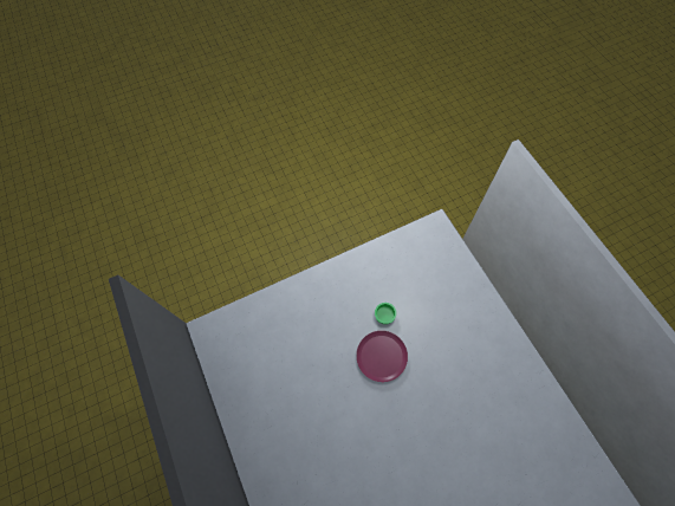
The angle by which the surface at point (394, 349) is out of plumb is 89 deg.
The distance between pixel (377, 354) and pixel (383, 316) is 10.7 centimetres.
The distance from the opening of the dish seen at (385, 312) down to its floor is 1.8 centimetres.
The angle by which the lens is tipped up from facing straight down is 25 deg.
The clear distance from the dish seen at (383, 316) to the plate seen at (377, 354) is 1.7 centimetres.
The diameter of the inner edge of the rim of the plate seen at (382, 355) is 13.5 centimetres.
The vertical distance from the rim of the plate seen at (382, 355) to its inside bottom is 0.8 centimetres.
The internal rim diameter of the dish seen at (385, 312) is 5.1 centimetres.
